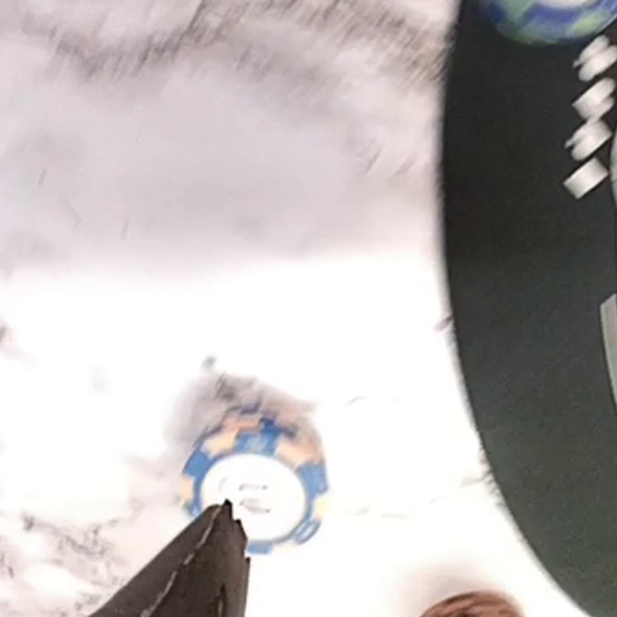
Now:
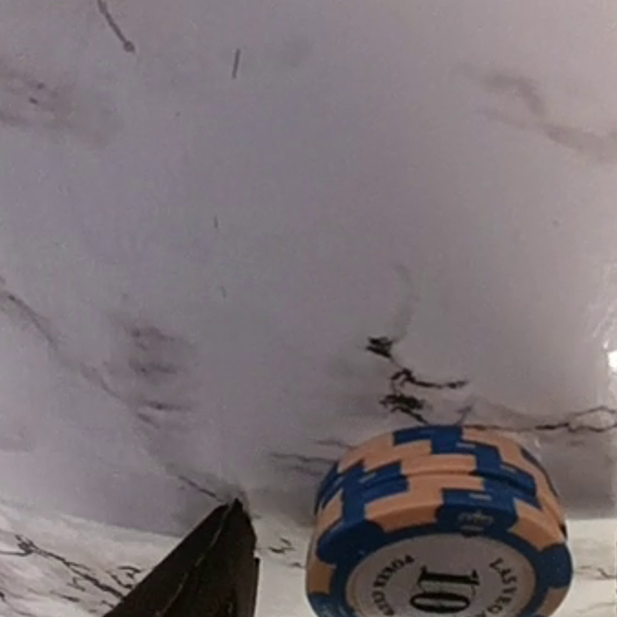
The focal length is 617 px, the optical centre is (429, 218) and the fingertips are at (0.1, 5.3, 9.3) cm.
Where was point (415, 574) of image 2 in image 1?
[236, 485]
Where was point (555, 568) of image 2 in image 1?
[318, 482]
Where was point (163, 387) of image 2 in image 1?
[109, 399]
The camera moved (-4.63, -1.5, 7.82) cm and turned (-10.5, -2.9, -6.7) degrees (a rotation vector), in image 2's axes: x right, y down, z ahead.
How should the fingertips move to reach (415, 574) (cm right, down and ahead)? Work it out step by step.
Same point in image 1: (236, 485)
Lens distortion: noticeable, but triangulation still works here
With the camera's turn undone = (236, 485) rotated by (10.5, 2.9, 6.7) degrees = (258, 336)
Disparity in y = 336 - 574 = -238 px
Pixels from centre = 336 - 218 = 118 px
Depth = (focal length * move down - pixels from centre * move ahead) / disparity = (617 * (-1.5) - 118 * 7.82) / (-238) = (-925.5 - 922.76) / (-238) = -1848.26 / (-238) = 7.8 cm
Right of the camera: about -0.2 cm
Down from the camera: about 5.0 cm
From the fingertips = (right, down, depth) - fingertips = (-0.2, 5.0, 7.8) - (0.1, 5.3, 9.3) = (-0.3, -0.3, -1.5) cm
Between the fingers? yes
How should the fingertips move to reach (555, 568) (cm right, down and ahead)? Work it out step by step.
Same point in image 1: (318, 482)
Lens distortion: too large to triangulate
Depth by eye: about 7.8 cm
Right of the camera: about 1.8 cm
Down from the camera: about 5.1 cm
From the fingertips = (right, down, depth) - fingertips = (1.8, 5.1, 7.8) - (0.1, 5.3, 9.3) = (1.7, -0.2, -1.5) cm
Between the fingers? yes
